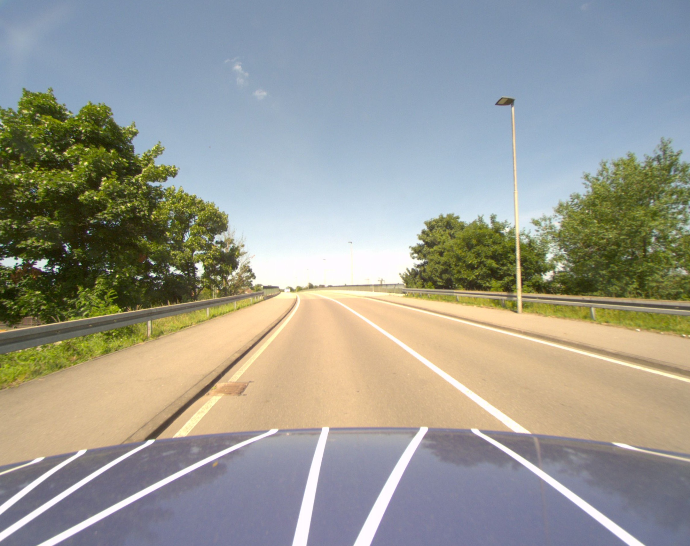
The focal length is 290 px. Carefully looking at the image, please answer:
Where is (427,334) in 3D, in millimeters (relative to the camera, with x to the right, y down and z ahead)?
(2408, 1818, 8689)

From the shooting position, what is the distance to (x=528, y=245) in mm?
18813

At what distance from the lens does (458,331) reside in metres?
9.12

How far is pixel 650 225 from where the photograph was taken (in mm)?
9004

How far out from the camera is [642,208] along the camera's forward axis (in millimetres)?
10101

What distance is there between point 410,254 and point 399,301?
9923 millimetres

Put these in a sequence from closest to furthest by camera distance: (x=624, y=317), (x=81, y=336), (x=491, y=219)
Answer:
(x=81, y=336) → (x=624, y=317) → (x=491, y=219)

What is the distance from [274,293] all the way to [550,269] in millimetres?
25426

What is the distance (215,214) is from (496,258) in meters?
18.4

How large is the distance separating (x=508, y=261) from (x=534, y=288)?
83.4 inches

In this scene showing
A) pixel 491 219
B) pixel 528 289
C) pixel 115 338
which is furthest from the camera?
pixel 491 219

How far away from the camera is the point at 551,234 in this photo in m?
13.3

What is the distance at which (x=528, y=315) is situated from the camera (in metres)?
11.2

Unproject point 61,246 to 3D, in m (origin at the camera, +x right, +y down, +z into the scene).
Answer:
(-11.01, -1.02, 10.61)

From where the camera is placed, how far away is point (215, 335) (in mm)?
8195

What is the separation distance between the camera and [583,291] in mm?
13005

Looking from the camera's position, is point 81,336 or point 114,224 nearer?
point 81,336

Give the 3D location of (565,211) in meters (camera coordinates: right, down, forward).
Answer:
(9.24, -2.56, 13.03)

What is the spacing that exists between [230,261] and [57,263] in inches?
424

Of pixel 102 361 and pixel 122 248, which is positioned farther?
pixel 122 248

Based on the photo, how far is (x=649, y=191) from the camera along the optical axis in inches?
373

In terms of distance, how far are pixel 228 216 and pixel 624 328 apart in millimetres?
21561

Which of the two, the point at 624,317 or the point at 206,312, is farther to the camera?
the point at 206,312
